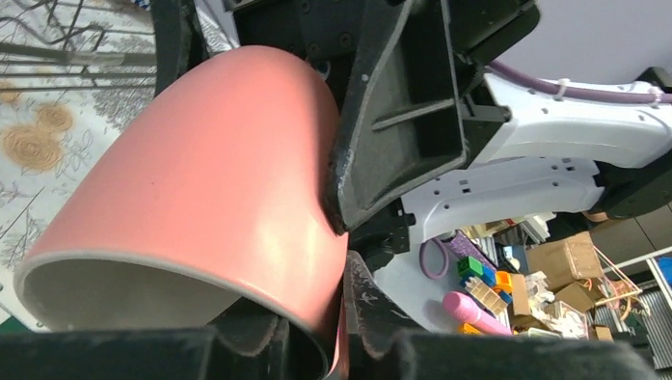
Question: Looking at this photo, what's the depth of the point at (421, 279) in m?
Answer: ~0.710 m

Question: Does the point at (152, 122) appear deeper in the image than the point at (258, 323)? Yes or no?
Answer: Yes

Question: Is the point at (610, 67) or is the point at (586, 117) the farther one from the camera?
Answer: The point at (610, 67)

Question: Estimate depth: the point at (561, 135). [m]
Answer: ~0.337 m

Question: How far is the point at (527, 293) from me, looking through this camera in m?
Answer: ~2.483 m

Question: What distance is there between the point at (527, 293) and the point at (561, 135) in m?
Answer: ~2.447 m

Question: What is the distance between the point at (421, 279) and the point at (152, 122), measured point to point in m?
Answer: ~0.651 m

